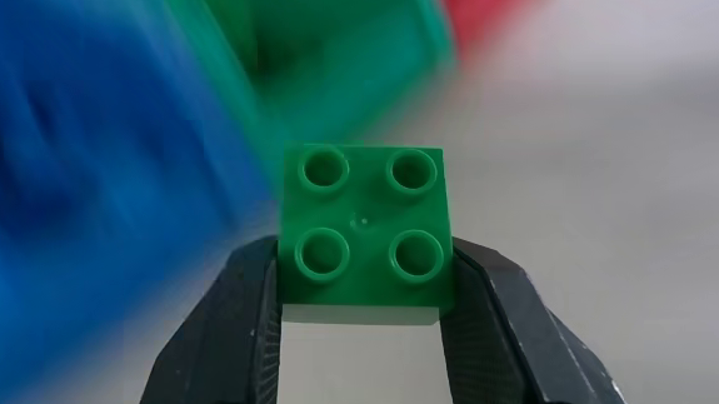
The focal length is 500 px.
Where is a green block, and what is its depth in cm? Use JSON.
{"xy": [364, 234], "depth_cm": 9.4}
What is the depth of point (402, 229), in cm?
9.4
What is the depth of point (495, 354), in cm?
6.7
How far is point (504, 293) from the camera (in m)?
0.072
